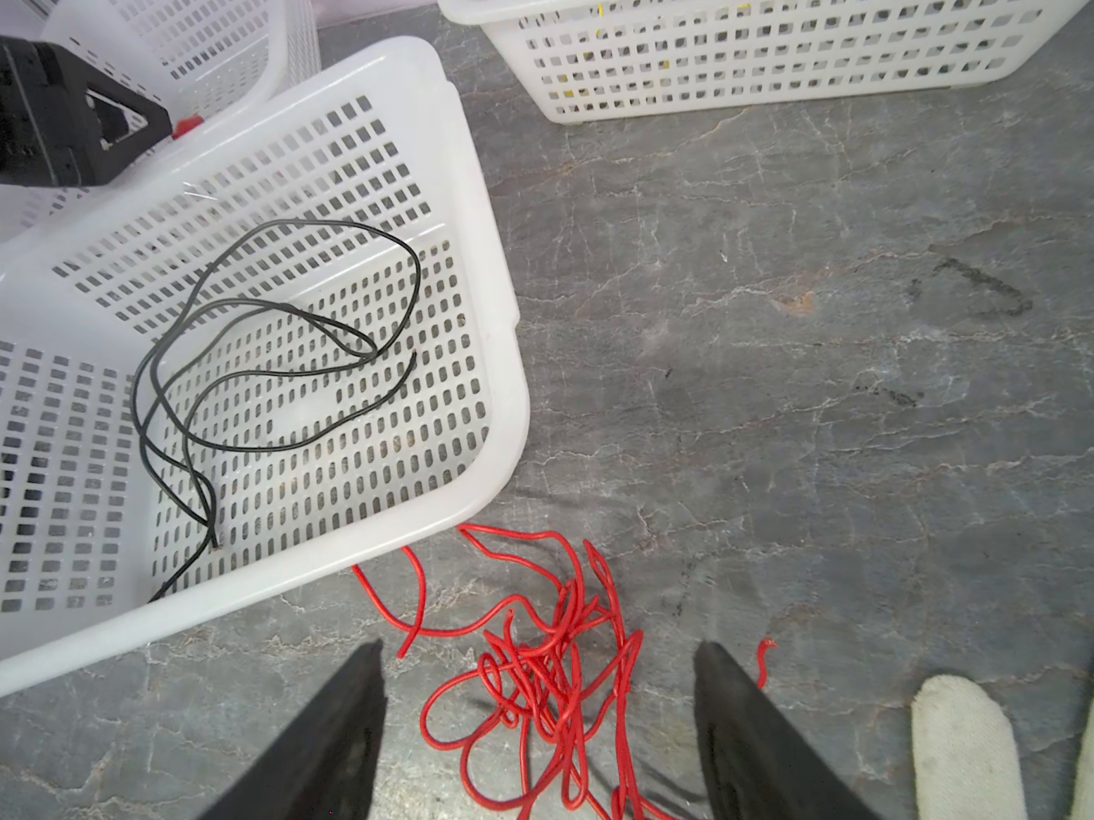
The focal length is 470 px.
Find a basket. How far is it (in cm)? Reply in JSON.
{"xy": [607, 58], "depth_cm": 28.0}
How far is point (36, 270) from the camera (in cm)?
31.7
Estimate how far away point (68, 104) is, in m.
0.256
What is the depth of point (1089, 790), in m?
0.164
